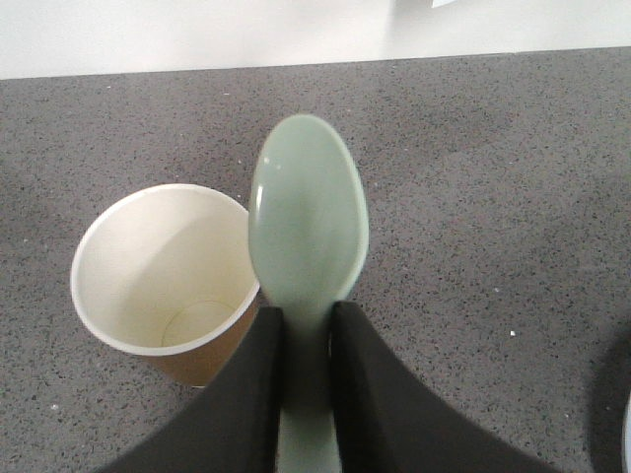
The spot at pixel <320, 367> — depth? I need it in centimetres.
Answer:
11.5 centimeters
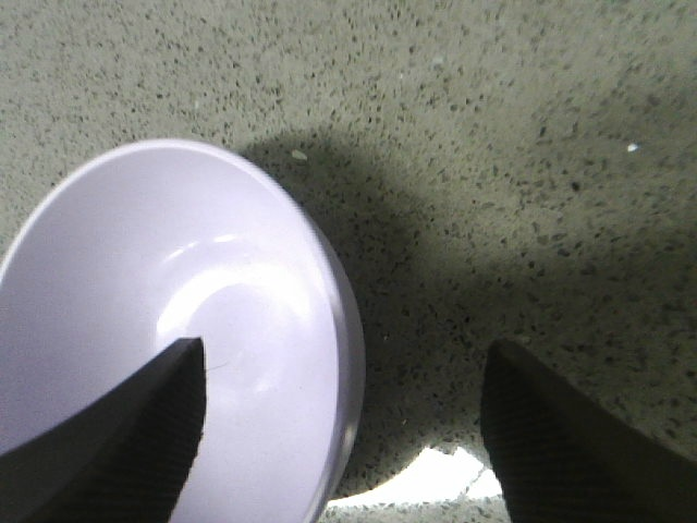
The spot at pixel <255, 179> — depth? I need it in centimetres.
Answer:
15.2 centimeters
